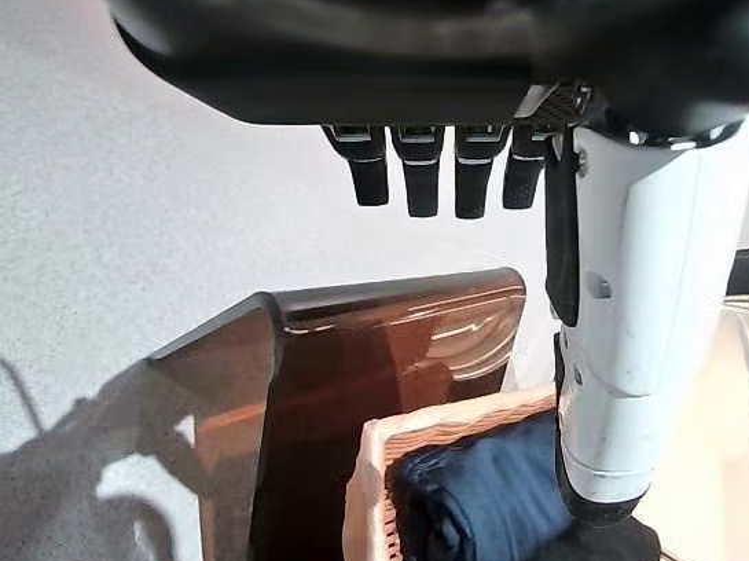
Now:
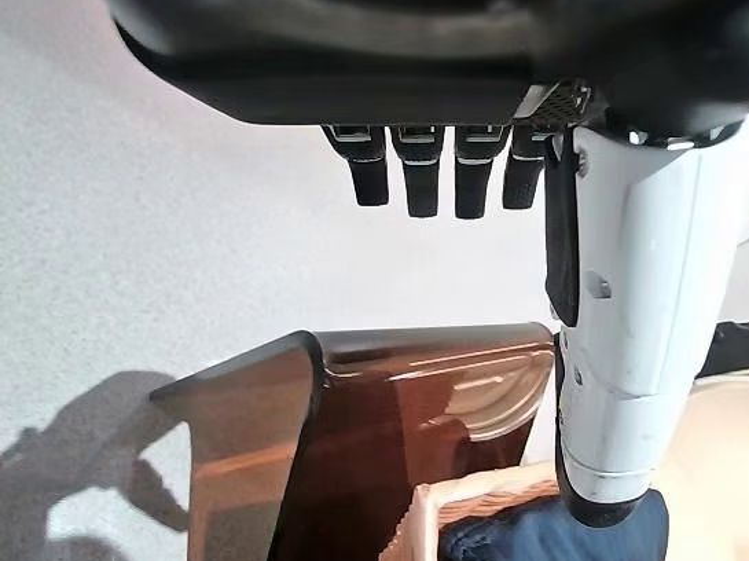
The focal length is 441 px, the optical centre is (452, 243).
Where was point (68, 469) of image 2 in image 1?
[76, 432]
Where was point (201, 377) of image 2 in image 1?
[187, 339]
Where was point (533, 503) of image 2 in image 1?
[493, 431]
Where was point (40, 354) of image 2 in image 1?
[35, 329]
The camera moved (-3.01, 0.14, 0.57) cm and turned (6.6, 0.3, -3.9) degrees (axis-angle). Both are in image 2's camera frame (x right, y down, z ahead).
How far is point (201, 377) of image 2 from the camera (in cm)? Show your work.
Same point in image 1: (187, 339)
Lens distortion: small
Without the rotation = (187, 339) rotated by (-6.6, -0.3, 3.9) degrees = (168, 375)
Parallax in x = 168 - 201 = -33 px
Pixels from centre = 168 - 452 = -284 px
Depth = (focal length × move right - pixels from centre × move ahead) / parallax = (441 × (-3.01) - (-284) × 0.57) / (-33) = (-1327.41 - (-161.88)) / (-33) = -1165.53 / (-33) = 35.3 cm
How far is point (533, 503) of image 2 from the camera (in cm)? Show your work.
Same point in image 1: (493, 431)
Lens distortion: small
Without the rotation = (493, 431) rotated by (-6.6, -0.3, 3.9) degrees = (478, 497)
Parallax in x = 478 - 533 = -55 px
Pixels from centre = 478 - 452 = 26 px
Depth = (focal length × move right - pixels from centre × move ahead) / parallax = (441 × (-3.01) - 26 × 0.57) / (-55) = (-1327.41 - 14.82) / (-55) = -1342.23 / (-55) = 24.4 cm
